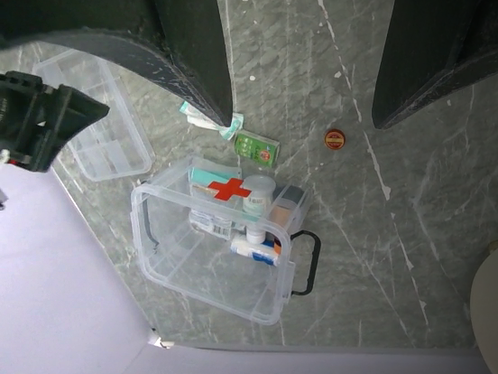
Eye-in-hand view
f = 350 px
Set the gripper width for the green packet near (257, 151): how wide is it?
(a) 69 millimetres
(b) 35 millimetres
b
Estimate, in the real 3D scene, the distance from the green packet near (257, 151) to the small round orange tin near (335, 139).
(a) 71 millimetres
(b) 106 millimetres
b
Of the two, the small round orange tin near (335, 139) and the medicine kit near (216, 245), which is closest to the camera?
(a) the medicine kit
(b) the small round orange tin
b
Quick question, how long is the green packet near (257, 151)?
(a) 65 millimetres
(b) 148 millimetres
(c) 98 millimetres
a
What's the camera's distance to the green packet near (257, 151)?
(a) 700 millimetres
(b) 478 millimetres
b
